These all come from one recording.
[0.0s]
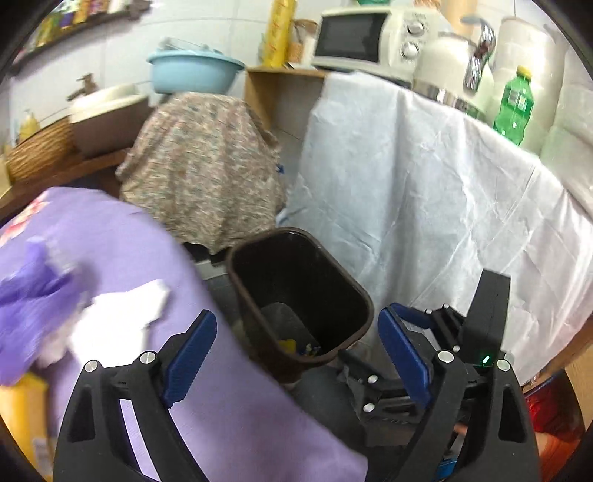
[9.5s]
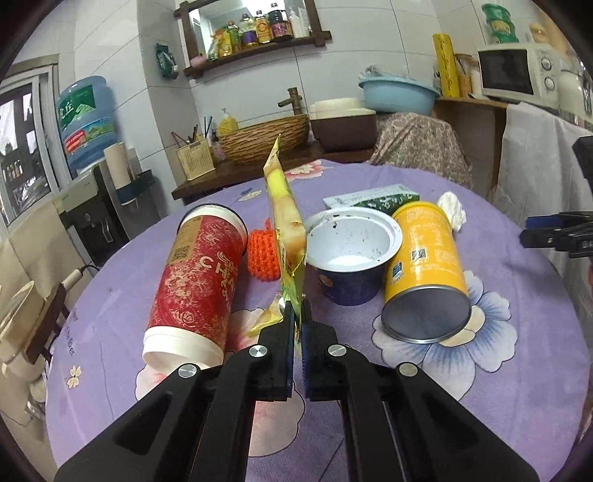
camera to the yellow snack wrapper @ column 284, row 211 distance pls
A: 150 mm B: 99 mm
B
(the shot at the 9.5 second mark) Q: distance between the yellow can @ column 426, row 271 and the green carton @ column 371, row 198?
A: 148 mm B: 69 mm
A
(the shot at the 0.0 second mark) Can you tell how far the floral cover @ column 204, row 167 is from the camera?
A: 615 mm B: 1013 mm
A
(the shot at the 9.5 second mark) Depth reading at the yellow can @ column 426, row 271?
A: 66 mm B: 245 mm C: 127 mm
C
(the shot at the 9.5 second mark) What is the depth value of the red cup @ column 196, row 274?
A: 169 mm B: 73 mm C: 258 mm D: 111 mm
A
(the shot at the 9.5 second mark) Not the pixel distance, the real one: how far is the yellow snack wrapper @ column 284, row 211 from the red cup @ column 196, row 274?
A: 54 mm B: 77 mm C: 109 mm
C
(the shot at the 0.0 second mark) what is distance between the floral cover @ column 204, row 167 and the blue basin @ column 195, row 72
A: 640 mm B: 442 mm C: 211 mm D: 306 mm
D
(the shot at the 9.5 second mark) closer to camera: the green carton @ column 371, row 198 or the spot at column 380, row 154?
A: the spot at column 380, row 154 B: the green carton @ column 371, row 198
B
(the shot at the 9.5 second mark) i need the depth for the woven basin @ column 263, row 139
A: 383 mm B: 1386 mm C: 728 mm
C
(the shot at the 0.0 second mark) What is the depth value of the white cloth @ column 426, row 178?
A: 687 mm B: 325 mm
B
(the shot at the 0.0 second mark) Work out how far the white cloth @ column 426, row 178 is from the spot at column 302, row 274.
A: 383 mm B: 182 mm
A
